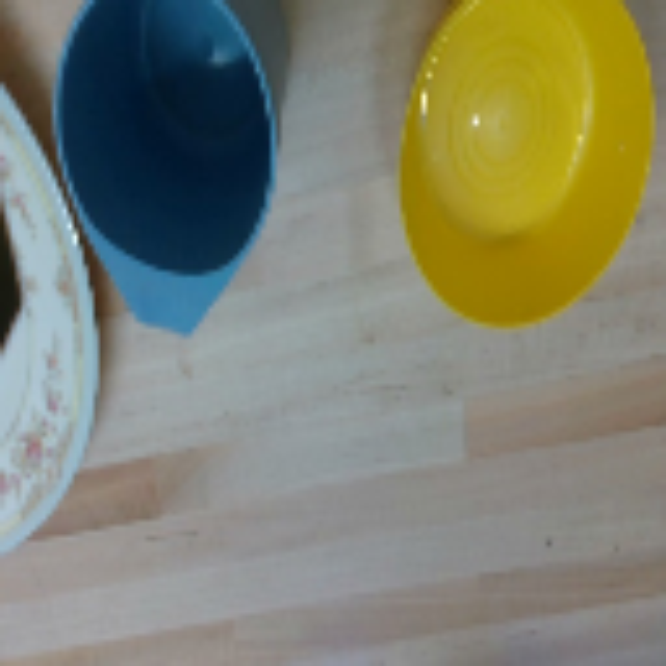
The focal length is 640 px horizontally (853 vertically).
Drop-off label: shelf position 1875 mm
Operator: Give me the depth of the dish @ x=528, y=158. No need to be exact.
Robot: 0.34 m
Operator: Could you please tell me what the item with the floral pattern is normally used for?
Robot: It is normally used for holding or serving food.
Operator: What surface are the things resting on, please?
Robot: A light wooden surface
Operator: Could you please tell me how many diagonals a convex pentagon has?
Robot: A convex pentagon has five diagonals.
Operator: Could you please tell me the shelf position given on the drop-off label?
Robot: 1875 mm
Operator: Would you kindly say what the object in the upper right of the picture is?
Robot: A yellow saucer or shallow dish
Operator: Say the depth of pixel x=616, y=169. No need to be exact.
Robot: 0.33 m
